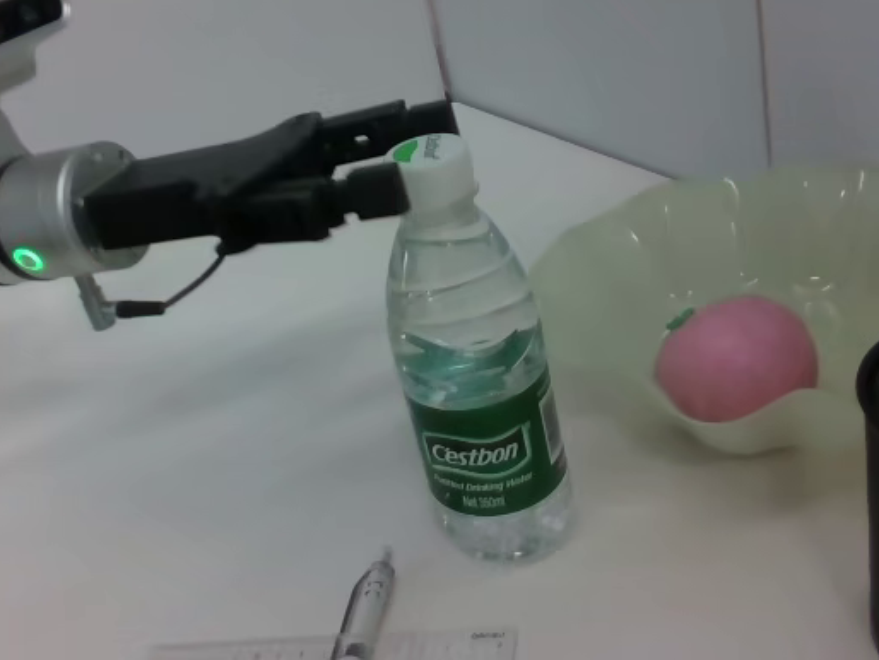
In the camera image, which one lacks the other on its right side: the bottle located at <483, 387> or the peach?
The peach

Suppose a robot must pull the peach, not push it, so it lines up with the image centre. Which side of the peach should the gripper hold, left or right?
Left

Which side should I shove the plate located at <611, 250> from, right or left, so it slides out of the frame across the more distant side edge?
Right

